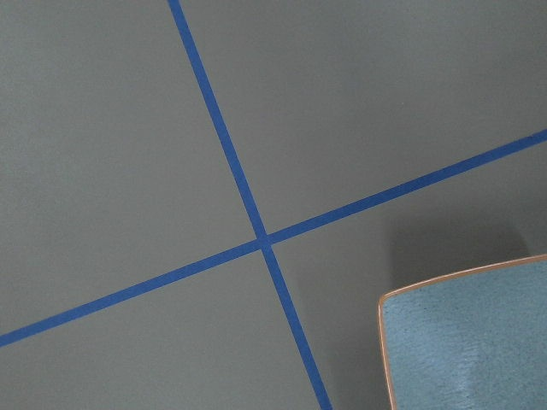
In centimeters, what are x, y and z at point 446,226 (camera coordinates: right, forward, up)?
(16.3, 37.3, -1.9)

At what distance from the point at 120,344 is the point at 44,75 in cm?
26.9

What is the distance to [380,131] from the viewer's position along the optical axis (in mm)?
377

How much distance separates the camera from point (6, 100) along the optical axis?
0.38 meters

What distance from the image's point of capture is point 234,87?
0.38 m

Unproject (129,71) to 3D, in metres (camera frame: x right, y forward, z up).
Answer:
(-0.138, 0.381, 0.130)

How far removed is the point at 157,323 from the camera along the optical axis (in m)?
0.38

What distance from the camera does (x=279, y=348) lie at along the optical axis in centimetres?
37.3

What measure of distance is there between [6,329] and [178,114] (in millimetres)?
264

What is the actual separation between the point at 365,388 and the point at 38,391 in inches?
12.21

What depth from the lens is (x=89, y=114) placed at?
381 millimetres

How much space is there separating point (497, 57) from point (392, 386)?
315mm

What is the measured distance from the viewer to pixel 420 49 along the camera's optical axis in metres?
0.38

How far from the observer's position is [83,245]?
37.8 cm

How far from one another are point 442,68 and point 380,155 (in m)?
0.10

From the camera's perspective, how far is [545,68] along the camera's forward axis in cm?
37.6

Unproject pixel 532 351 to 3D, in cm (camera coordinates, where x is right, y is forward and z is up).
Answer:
(21.2, 32.4, -11.9)

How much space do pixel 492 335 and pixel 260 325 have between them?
0.20 metres
